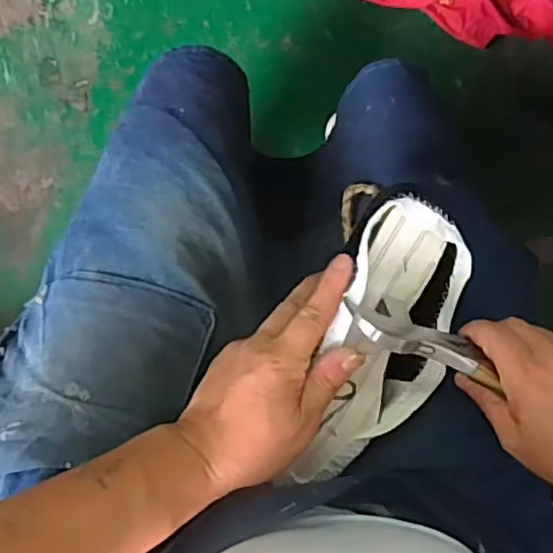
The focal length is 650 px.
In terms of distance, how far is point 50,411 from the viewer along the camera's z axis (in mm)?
436

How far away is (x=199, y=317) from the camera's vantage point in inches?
17.89

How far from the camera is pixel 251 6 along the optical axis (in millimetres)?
1033

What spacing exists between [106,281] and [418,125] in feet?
0.867

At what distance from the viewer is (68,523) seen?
34.5 centimetres

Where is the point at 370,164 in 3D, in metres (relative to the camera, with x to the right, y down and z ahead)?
(0.078, -0.089, 0.514)

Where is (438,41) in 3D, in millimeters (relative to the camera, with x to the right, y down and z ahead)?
(259, -369, 998)

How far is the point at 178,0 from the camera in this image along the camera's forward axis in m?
1.037

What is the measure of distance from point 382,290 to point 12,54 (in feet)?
2.696

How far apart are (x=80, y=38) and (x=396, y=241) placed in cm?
78.4

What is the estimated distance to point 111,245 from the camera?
471 mm

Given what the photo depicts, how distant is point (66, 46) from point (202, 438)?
0.813 m

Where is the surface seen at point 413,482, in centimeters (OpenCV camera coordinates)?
(9.0, 13.2, 41.1)

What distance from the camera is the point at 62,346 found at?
45.3 centimetres

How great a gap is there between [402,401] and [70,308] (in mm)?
230

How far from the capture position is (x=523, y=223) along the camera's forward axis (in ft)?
3.379

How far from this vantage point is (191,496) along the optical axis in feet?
1.264
